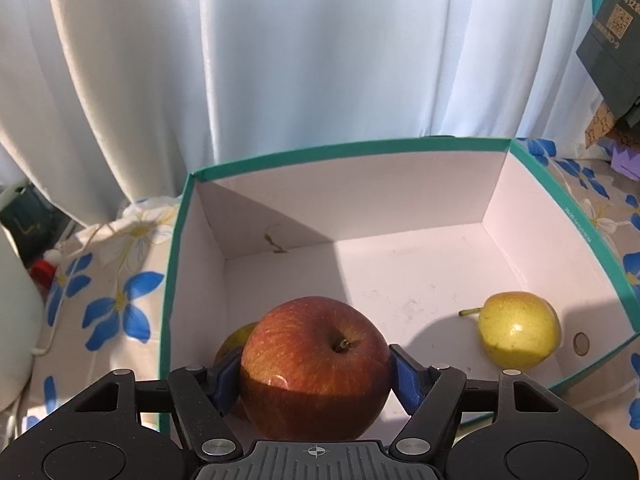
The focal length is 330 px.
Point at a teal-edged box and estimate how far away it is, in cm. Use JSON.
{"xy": [408, 232], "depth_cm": 32.1}
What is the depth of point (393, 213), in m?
0.300
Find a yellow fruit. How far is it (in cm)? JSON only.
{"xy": [518, 325], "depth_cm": 20.2}
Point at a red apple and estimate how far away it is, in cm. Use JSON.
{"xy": [315, 361], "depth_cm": 10.6}
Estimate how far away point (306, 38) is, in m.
0.303
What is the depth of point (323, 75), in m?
0.349
